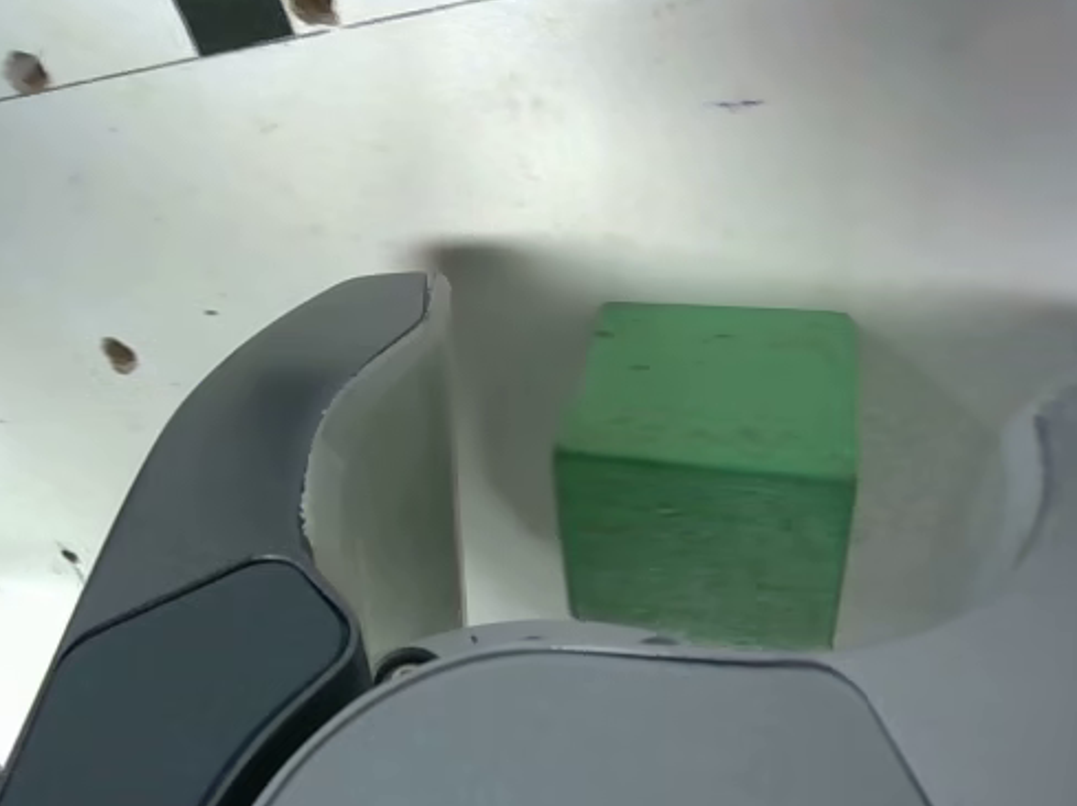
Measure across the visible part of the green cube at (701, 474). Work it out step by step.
Physical span: about 3.8 cm
Edge pixels: (555, 468), (856, 482)
Span in the image = sqrt((856 - 555)^2 + (482 - 468)^2) = 301 px
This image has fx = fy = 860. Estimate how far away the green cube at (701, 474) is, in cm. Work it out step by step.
Depth = focal length * physical span / span in the image = 860 * 3.8 / 301 = 10.9 cm
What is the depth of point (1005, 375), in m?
0.133
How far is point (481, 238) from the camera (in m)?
0.151
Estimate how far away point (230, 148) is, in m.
0.157
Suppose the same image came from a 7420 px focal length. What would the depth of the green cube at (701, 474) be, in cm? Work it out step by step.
Depth = focal length * physical span / span in the image = 7420 * 3.8 / 301 = 93.7 cm
